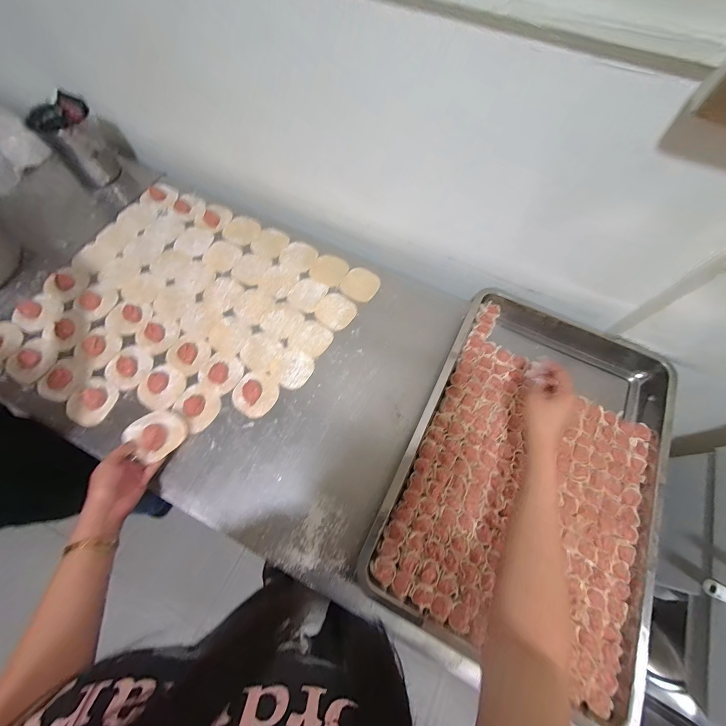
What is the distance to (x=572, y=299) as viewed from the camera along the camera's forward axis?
0.624 metres

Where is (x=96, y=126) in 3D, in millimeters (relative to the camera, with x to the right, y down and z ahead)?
(-600, -533, 709)

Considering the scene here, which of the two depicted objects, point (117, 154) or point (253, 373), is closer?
point (253, 373)

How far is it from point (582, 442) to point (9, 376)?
1034 mm

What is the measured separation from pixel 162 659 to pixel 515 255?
724mm

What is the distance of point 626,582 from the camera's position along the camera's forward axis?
46.0cm

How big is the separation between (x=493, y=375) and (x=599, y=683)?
43.8 cm

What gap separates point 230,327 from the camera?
25.22 inches

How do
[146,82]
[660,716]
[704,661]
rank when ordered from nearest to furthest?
[704,661]
[146,82]
[660,716]

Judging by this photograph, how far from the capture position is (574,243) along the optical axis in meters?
0.554

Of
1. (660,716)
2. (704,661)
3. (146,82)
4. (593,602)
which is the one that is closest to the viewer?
(593,602)

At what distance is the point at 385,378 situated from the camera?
24.05 inches

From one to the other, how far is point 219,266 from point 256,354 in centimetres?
23.5

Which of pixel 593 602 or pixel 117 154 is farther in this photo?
pixel 117 154

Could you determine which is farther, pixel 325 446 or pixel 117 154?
pixel 117 154

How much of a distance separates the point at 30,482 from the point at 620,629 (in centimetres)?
97.0

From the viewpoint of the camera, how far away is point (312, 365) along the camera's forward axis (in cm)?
61.5

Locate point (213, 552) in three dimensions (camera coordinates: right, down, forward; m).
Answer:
(-0.544, 0.693, 1.151)

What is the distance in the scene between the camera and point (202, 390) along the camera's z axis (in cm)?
58.7

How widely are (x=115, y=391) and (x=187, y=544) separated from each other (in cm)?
85.2

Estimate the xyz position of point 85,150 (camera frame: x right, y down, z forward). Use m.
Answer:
(-0.628, -0.480, 0.713)

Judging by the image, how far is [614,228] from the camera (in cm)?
50.9

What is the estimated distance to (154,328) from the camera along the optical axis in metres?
0.620
